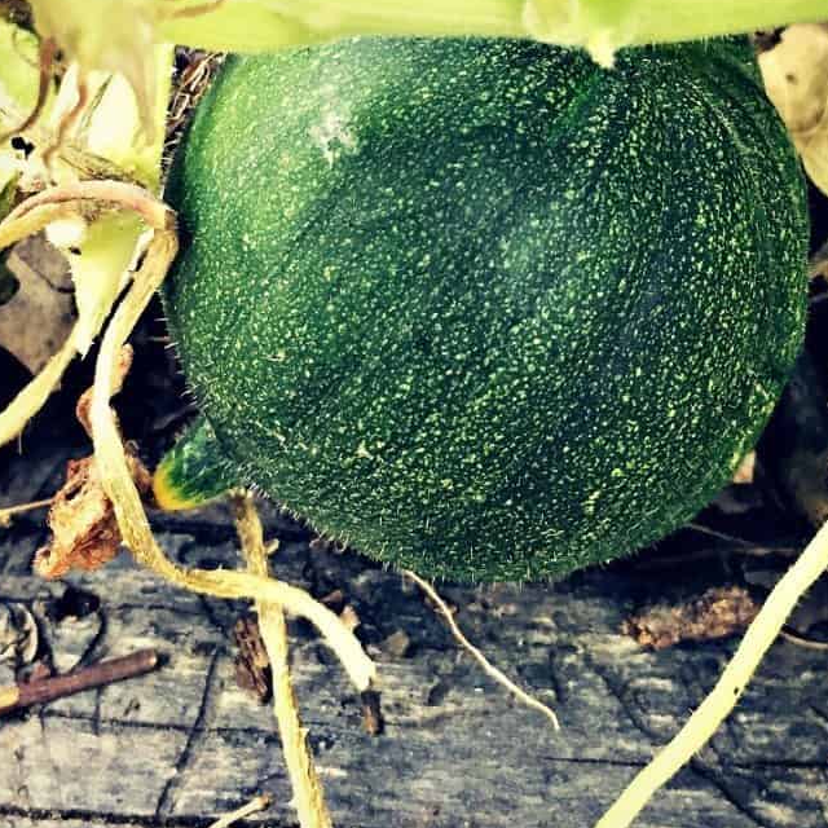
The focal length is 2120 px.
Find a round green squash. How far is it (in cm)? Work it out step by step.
Location: (485, 293)
Edge pixels: (167, 313), (804, 267)
Apparent span = √((804 - 167)² + (313 - 267)²) = 639 px
Actual span ≈ 8.4 cm
Depth = focal length · actual span / apparent span = 2120 · 8.4 / 639 = 27.9 cm
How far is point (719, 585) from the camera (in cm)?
32.3
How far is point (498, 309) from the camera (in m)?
0.276
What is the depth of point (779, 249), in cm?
29.2
